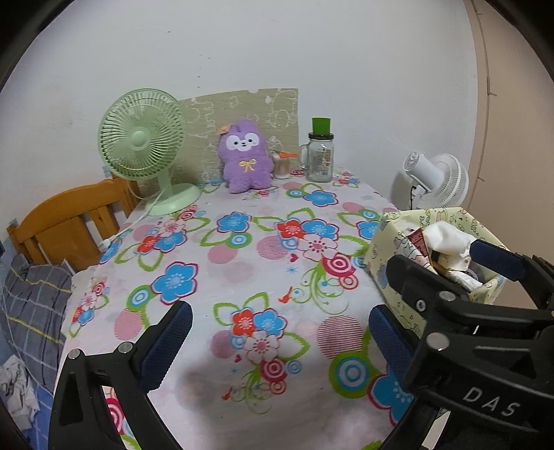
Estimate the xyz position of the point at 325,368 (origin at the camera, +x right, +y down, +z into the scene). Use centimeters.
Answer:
(5.0, 13.5, 19.5)

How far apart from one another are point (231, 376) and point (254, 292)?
12.3 cm

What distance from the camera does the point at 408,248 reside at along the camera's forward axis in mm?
198

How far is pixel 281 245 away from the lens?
36.7 cm

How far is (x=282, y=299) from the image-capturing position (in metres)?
0.276

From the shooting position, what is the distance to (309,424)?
0.146m

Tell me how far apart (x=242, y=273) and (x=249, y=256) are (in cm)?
4.0

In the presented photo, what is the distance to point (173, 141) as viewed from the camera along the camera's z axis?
0.392 metres

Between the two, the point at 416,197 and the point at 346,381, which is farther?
the point at 416,197

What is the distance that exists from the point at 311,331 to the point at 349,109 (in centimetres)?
70.9

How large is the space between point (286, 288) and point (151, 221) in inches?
15.59

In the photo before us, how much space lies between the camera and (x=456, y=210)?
0.268m

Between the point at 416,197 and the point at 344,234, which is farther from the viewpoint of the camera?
the point at 416,197

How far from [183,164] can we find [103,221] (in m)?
0.383

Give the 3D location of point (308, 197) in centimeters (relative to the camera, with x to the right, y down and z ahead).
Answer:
(7.1, -10.9, 51.3)

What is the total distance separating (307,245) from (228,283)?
0.147 meters

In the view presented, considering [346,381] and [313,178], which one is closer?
[346,381]

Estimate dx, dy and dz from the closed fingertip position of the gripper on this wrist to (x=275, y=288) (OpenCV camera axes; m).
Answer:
(-0.006, 0.030, 0.162)

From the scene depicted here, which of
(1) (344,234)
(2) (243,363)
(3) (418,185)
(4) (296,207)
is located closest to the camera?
(2) (243,363)

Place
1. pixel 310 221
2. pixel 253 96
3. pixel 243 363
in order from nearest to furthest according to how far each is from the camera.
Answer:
1. pixel 243 363
2. pixel 310 221
3. pixel 253 96

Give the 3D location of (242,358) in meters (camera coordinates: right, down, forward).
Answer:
(-0.041, 0.129, 0.209)

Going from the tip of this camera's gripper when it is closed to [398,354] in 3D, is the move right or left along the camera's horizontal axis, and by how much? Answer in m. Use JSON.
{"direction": "right", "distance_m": 0.052}

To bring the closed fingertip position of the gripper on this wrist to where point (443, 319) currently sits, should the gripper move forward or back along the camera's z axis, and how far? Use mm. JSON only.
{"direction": "back", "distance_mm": 77}

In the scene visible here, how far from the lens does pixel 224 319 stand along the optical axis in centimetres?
25.2

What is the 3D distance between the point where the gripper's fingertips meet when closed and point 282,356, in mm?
122

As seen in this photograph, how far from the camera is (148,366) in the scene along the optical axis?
0.060m

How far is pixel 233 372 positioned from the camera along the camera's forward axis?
19.5 cm
